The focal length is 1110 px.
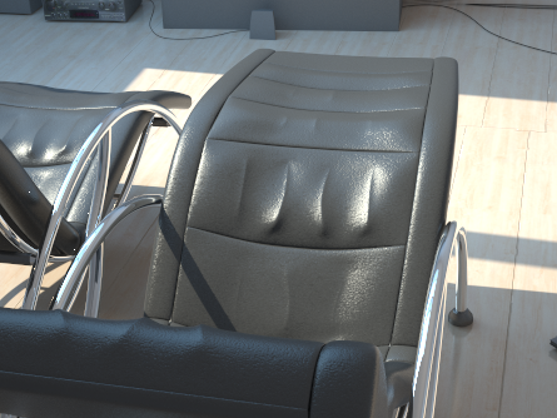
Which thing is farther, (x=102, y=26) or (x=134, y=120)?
(x=102, y=26)

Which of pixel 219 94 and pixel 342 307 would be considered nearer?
pixel 342 307

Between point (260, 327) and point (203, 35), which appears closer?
point (260, 327)

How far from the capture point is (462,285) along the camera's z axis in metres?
3.17

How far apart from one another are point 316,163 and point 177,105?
1097 mm

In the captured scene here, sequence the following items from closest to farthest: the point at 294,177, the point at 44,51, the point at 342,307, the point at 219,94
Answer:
1. the point at 342,307
2. the point at 294,177
3. the point at 219,94
4. the point at 44,51

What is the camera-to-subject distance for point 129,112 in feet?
10.4

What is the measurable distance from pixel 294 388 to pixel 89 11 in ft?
15.4

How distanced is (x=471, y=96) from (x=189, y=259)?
2423 mm

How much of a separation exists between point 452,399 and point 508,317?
17.7 inches

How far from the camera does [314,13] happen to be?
5.64 meters

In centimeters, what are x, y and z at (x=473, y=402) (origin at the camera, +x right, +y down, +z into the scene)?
(52, 52, 296)

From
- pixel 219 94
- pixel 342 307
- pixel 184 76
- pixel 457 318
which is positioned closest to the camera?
pixel 342 307

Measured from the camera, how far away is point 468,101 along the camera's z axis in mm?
4786

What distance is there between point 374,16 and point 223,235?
3.08 meters

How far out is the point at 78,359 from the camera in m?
1.58

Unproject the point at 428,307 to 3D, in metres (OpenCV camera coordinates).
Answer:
(0.29, 0.19, 2.18)

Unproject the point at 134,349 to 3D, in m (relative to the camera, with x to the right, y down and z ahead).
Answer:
(-0.21, 0.20, 1.57)

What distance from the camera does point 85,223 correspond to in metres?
3.08

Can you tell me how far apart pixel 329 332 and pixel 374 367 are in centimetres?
111

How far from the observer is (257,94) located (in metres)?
3.06

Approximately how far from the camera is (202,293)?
8.87ft

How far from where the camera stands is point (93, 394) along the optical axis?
5.07 feet
